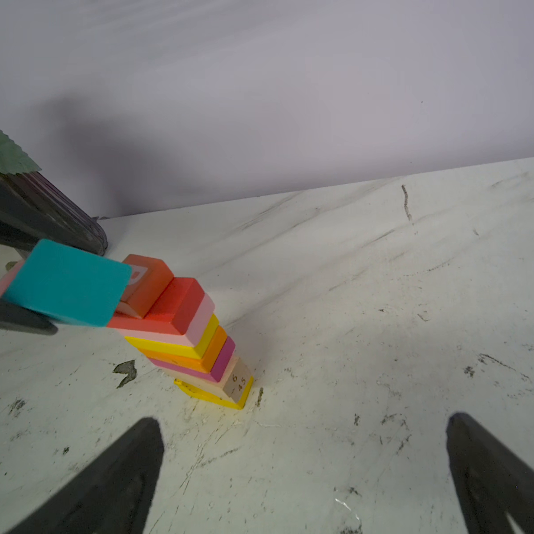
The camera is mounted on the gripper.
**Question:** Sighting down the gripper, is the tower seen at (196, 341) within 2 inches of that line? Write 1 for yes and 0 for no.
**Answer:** 0

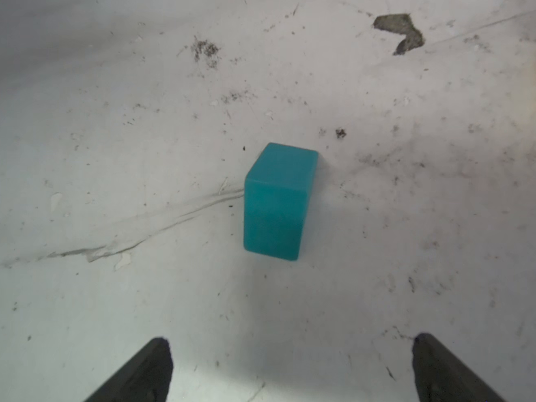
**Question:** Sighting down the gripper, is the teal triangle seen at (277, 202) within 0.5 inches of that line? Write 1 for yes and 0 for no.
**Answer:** 0

